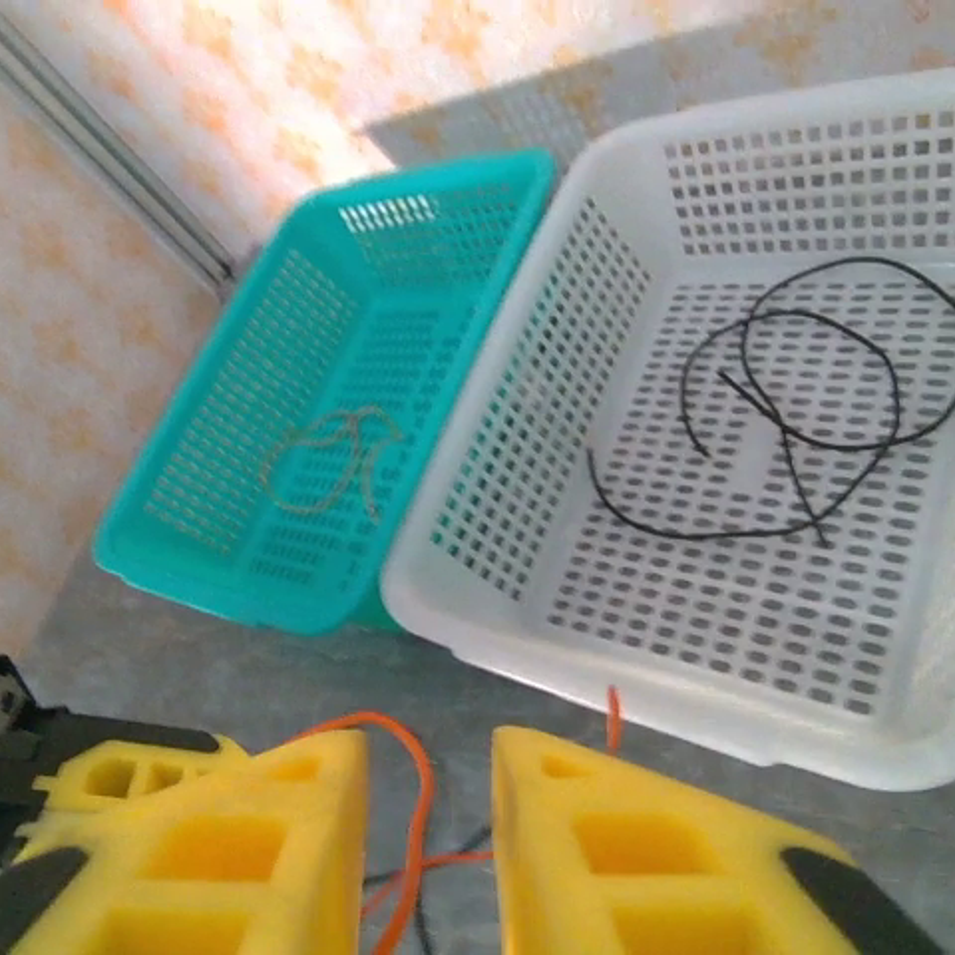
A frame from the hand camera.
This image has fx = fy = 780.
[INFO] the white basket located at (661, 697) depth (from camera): 30 cm
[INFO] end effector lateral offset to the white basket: Right 9 cm
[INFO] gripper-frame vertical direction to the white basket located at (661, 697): Down
